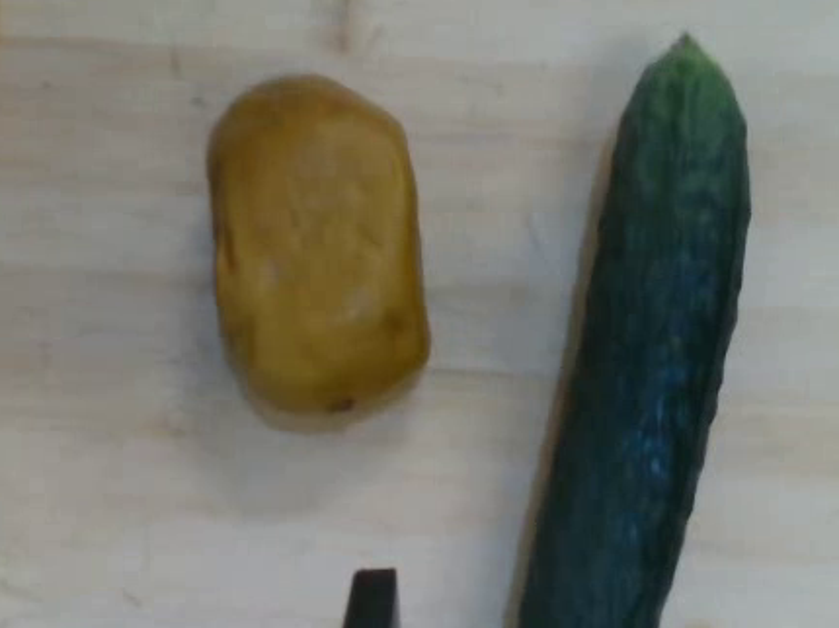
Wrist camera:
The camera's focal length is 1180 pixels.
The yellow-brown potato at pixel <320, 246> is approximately 5 centimetres in width.
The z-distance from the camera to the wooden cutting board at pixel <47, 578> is 34 centimetres.
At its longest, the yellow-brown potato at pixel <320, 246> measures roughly 9 centimetres.
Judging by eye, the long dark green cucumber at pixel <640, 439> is 30 centimetres from the camera.
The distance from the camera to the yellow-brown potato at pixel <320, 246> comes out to 30 centimetres.
